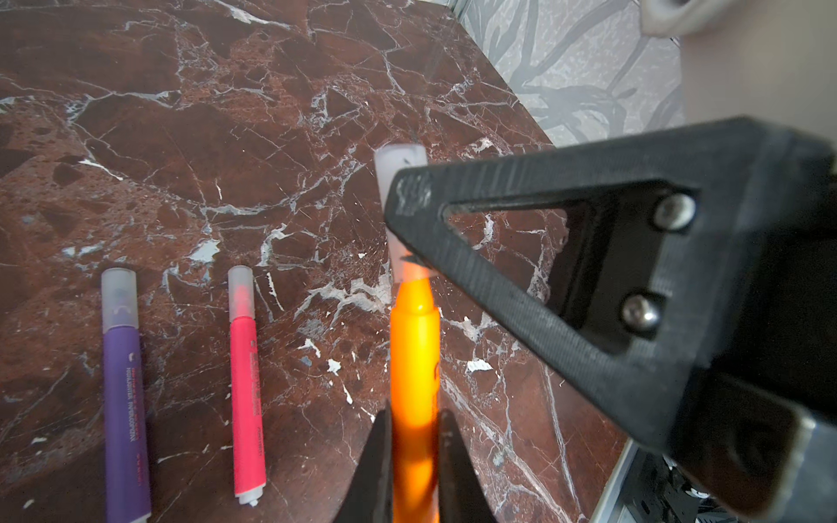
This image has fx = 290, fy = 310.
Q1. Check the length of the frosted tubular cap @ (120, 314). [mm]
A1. I'd put the frosted tubular cap @ (120, 314) at 35mm.

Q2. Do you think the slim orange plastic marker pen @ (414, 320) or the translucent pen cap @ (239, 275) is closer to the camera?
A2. It's the slim orange plastic marker pen.

